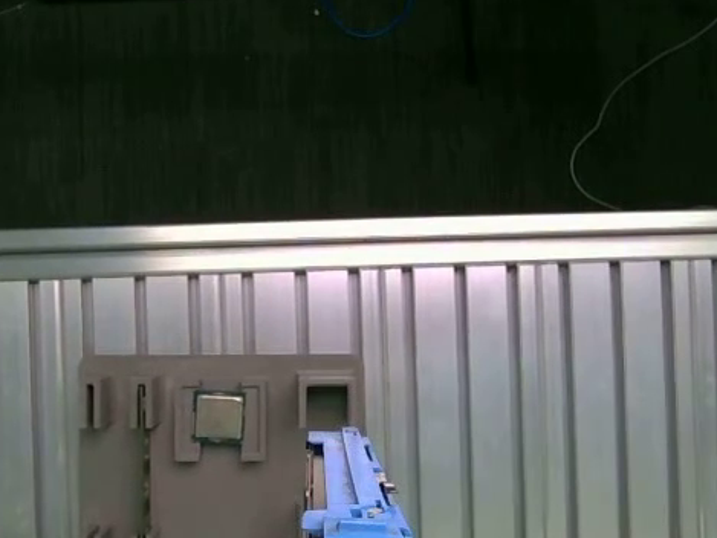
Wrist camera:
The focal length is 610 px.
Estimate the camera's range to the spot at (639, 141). Roughly 136.4 centimetres.
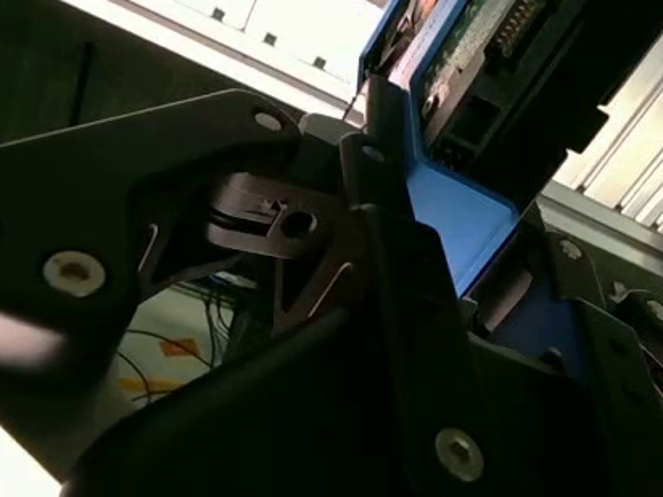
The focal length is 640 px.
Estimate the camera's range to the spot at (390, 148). Roughly 12.5 centimetres.
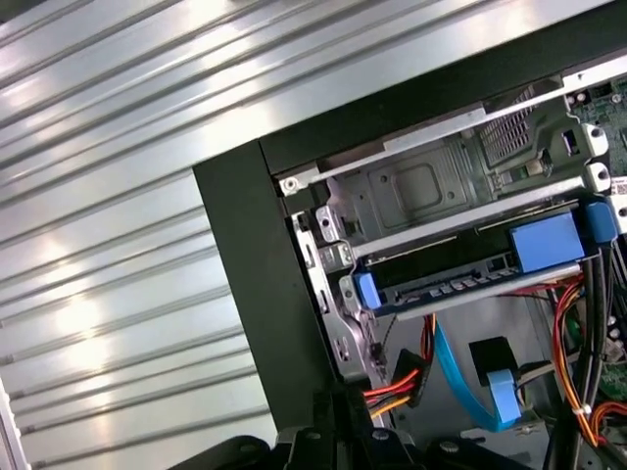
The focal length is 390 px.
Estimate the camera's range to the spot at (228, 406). Roughly 37.0 centimetres.
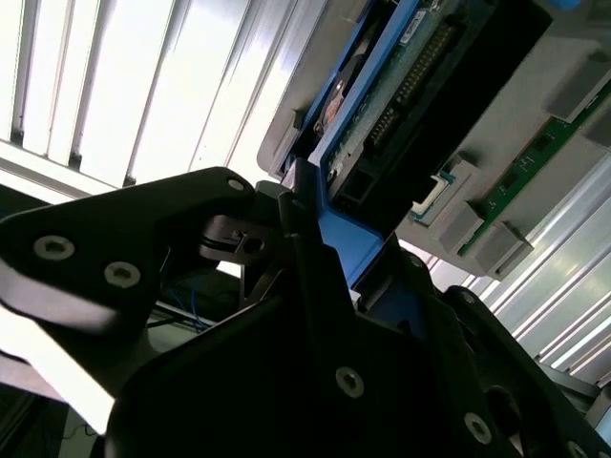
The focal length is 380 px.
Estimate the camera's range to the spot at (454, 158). Roughly 25.2 centimetres.
